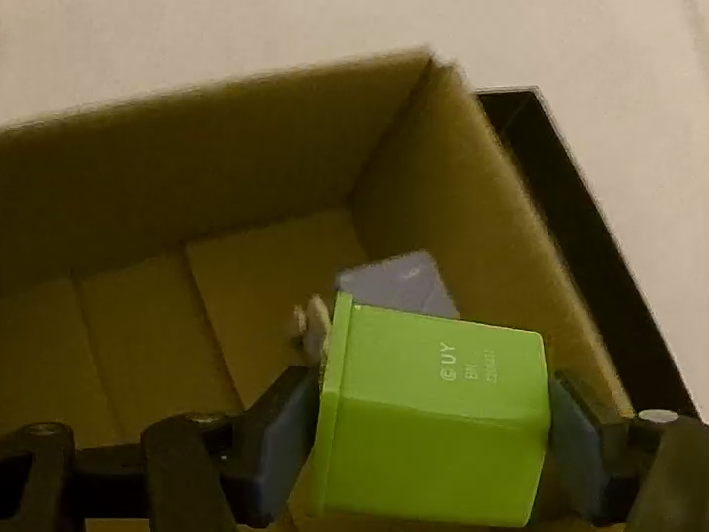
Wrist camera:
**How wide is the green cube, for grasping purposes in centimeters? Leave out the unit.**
3.9

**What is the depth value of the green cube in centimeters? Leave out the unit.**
11.7

